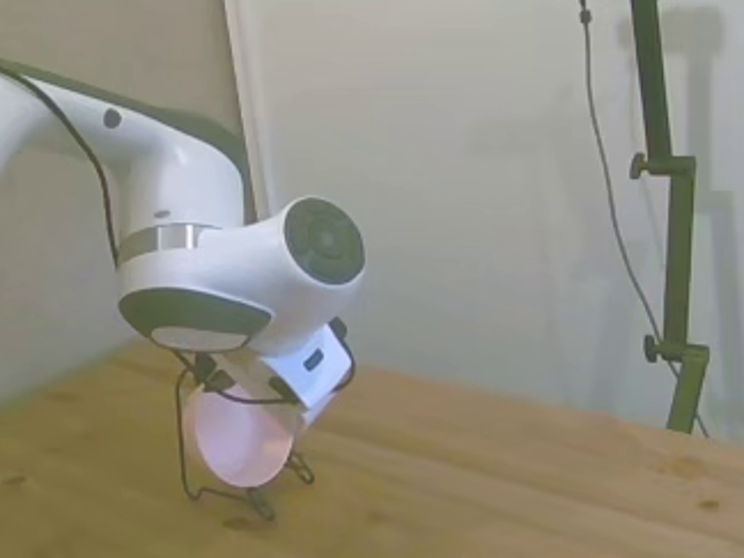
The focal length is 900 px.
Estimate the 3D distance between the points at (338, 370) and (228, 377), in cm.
13.8
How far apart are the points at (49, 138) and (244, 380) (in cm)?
30.8
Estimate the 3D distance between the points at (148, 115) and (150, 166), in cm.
3.7
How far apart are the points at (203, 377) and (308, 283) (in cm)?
31.0
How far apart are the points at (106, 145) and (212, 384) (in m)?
0.33
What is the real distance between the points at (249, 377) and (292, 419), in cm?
5.4
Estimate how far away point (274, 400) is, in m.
0.81
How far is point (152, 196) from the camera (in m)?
0.66
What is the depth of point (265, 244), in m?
0.63
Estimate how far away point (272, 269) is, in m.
0.63
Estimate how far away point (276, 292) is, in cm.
63.9
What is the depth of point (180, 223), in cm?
64.4
